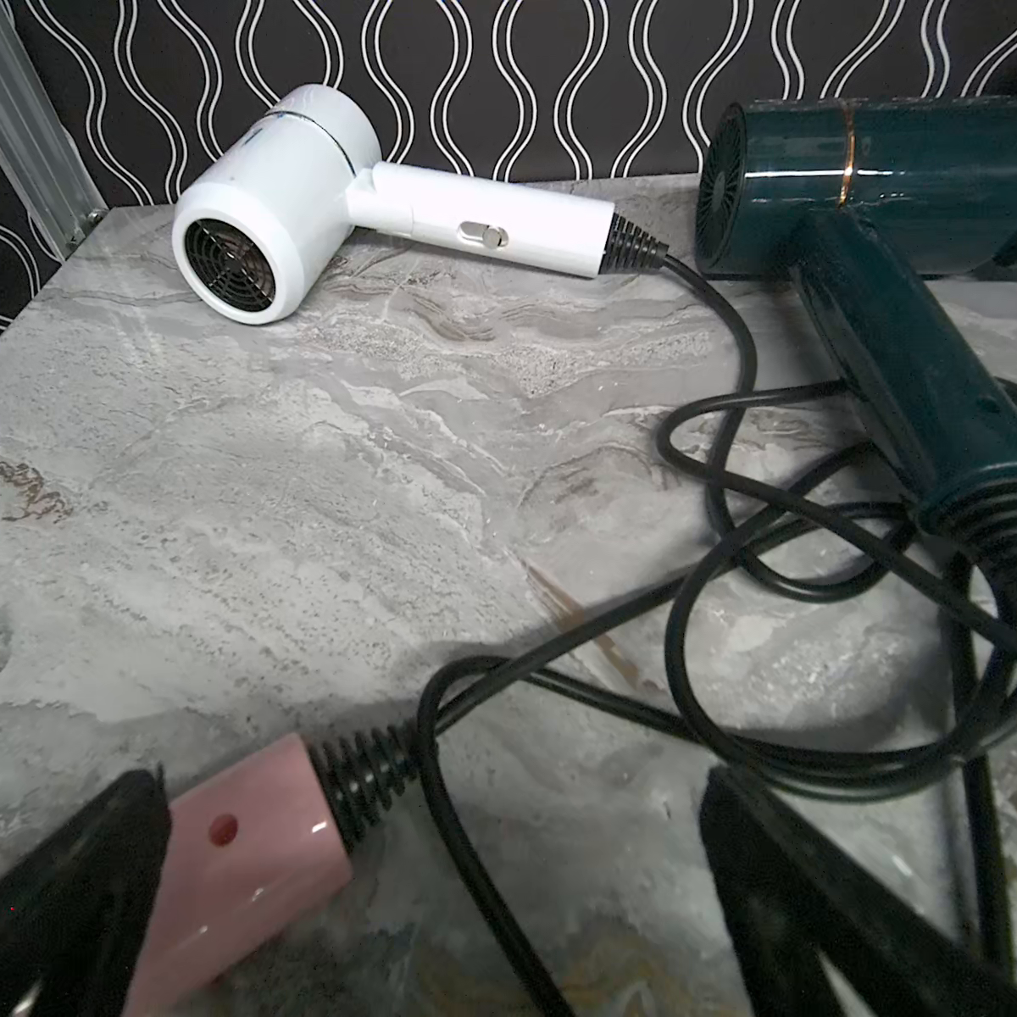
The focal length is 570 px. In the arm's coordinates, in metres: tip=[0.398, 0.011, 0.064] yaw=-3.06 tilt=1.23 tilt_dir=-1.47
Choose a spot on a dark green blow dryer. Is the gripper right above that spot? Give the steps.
Dark green blow dryer: at (852, 199)
Going straight down, the gripper lands at: (450, 865)
Offset right in the image ≈ 0.167 m
Offset up in the image ≈ 0.200 m
Image right, in the arm's axes = (cos(yaw), sin(yaw)) = (cos(-3.06), sin(-3.06)) = (-0.997, -0.082)
Image up, in the arm's axes = (-sin(yaw), cos(yaw)) = (0.082, -0.997)
Move = offset right × image right + offset up × image up = 0.167 × (-0.997, -0.082) + 0.200 × (0.082, -0.997) = (-0.150, -0.213) m
New position = tip + move = (0.398, 0.011) + (-0.150, -0.213) = (0.248, -0.202) m
Distance to move = √((-0.150)² + (-0.213)²) = 0.261 m
Lined up (within 0.02 m)? 0.261 ≥ 0.02, so no
